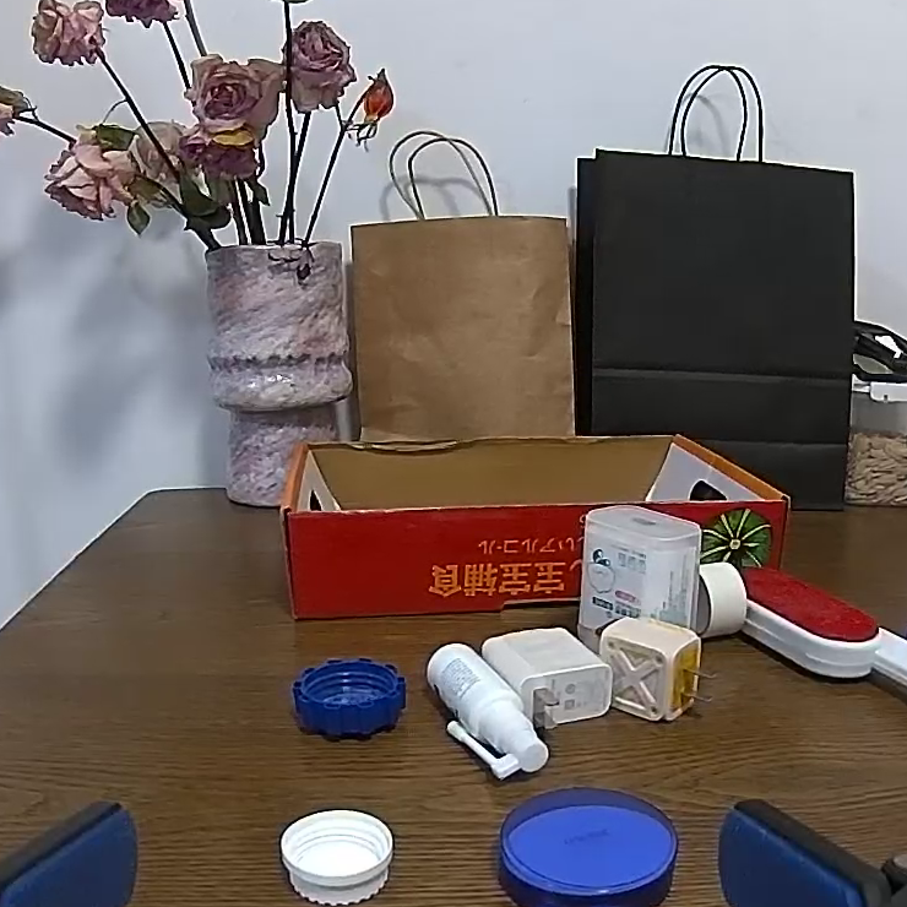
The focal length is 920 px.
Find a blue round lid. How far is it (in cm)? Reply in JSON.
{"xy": [588, 858], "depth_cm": 31.8}
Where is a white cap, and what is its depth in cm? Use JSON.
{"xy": [336, 858], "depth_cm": 31.6}
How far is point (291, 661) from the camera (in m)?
0.515
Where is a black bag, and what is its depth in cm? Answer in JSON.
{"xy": [717, 272], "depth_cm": 76.2}
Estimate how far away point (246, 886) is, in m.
0.324
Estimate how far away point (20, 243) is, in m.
0.856
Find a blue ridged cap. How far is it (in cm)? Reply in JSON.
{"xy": [349, 698], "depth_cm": 43.8}
